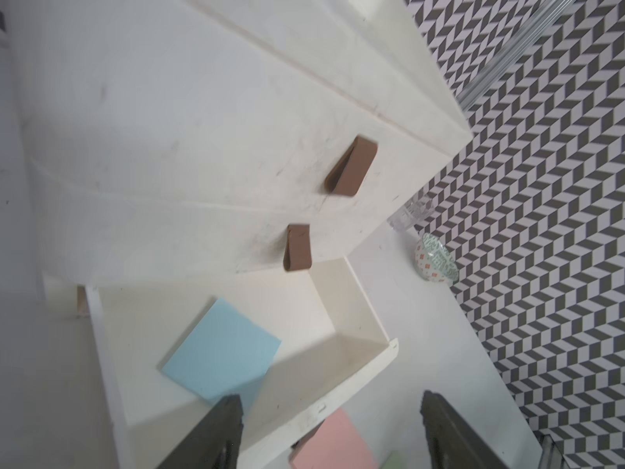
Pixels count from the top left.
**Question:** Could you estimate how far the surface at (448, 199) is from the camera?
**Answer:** 28.9 inches

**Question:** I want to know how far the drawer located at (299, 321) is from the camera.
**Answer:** 12.7 inches

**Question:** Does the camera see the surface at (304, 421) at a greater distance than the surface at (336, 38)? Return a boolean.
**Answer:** true

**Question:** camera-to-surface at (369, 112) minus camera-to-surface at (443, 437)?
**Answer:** 2.7 inches

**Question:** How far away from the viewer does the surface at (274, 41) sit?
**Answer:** 3.7 inches

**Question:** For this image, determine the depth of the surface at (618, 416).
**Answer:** 18.6 inches

